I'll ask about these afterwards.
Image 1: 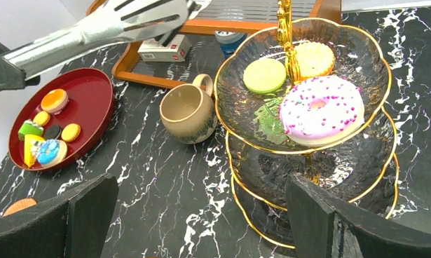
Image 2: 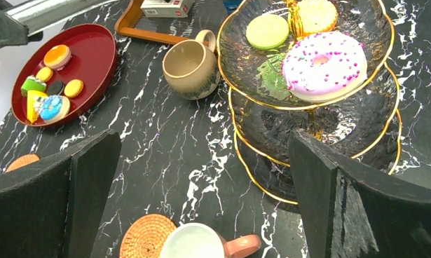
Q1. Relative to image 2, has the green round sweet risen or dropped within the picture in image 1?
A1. dropped

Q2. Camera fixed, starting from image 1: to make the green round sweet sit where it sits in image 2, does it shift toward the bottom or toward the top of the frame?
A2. toward the top

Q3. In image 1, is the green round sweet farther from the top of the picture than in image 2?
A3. yes

